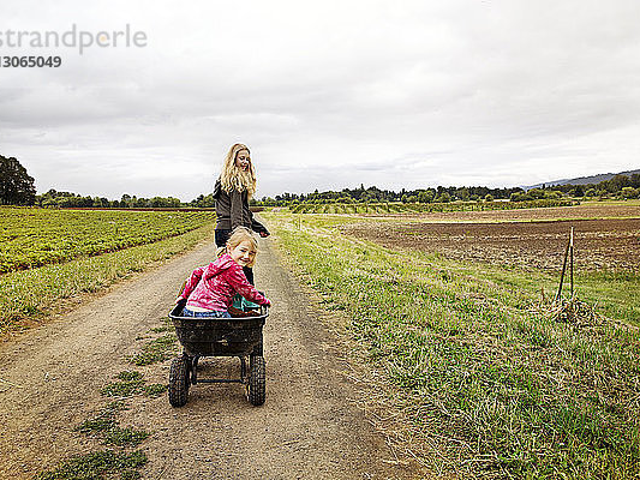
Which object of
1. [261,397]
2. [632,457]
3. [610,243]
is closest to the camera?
[632,457]

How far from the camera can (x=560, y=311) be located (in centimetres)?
856

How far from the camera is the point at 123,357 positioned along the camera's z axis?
593 cm

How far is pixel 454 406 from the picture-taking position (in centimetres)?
424

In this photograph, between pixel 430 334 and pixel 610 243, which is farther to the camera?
pixel 610 243

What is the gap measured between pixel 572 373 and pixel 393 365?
2.25m

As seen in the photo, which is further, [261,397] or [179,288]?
[179,288]

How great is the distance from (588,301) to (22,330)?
12.5 metres

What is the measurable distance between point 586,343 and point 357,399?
4134 mm

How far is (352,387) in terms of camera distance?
4.94 meters

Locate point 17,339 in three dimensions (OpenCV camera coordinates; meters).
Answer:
(-4.67, 1.53, 6.82)

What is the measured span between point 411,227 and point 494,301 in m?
42.2

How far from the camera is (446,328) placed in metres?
7.12

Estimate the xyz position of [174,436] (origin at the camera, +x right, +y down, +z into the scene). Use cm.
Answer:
(-127, 172, 383)

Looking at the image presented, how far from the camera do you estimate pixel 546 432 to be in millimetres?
3722

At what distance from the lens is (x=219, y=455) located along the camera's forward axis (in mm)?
3521

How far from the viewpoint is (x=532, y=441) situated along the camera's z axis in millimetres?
3574

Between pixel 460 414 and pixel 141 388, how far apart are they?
342 cm

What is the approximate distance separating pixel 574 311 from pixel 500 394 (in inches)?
207

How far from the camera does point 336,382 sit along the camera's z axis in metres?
5.08

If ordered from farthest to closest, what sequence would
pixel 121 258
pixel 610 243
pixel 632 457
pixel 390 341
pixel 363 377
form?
1. pixel 610 243
2. pixel 121 258
3. pixel 390 341
4. pixel 363 377
5. pixel 632 457

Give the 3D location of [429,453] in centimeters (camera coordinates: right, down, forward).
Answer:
(92, 178, 359)

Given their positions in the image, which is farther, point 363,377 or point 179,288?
point 179,288
